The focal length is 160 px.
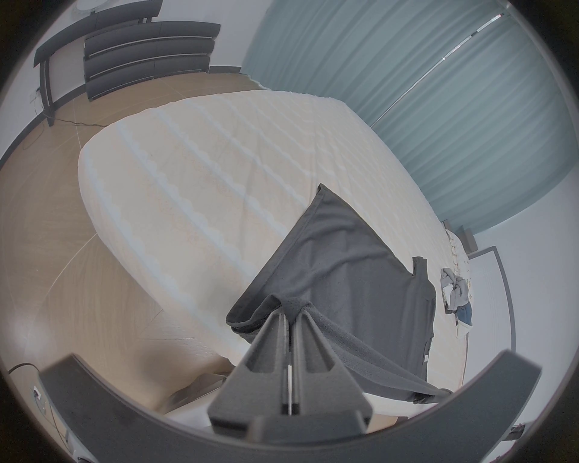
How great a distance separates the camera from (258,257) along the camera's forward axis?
20.2 cm

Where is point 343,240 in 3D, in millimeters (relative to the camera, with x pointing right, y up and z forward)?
(102, -17, 283)

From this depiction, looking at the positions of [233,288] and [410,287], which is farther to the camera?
[410,287]

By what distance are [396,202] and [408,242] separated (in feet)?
0.570

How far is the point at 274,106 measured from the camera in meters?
0.397

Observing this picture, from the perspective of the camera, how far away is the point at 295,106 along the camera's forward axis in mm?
466

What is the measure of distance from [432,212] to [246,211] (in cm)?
149.7

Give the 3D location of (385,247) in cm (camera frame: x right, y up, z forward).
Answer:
(24.4, -4.1, 35.4)

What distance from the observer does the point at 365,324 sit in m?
0.232

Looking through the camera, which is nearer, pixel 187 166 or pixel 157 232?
pixel 157 232

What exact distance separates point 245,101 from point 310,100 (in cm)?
42.5

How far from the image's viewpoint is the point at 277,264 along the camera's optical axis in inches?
8.14

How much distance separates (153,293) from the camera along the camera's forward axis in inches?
5.53

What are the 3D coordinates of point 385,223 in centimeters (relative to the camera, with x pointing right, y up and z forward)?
(28.9, 2.5, 42.0)

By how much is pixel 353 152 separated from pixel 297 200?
0.401 m

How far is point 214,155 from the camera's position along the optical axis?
0.755ft

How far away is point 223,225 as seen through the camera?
196 millimetres

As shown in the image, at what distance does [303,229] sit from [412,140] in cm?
158.6

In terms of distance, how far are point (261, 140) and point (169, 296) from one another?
1.056ft

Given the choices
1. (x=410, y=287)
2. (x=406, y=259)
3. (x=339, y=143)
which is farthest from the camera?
(x=339, y=143)

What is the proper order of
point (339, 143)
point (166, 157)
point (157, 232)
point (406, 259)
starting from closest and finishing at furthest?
point (157, 232) → point (166, 157) → point (406, 259) → point (339, 143)

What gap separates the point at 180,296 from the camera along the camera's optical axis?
0.472 feet

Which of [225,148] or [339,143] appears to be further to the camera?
[339,143]
